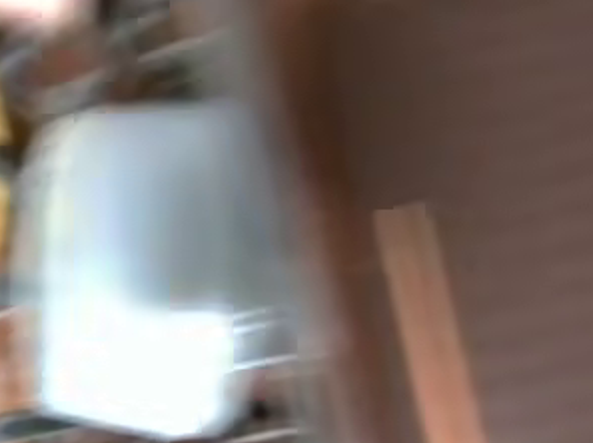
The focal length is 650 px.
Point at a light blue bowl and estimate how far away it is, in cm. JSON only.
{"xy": [148, 254], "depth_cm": 17.8}
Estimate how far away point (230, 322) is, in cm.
18.4
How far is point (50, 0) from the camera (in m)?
0.233
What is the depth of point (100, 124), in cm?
19.1
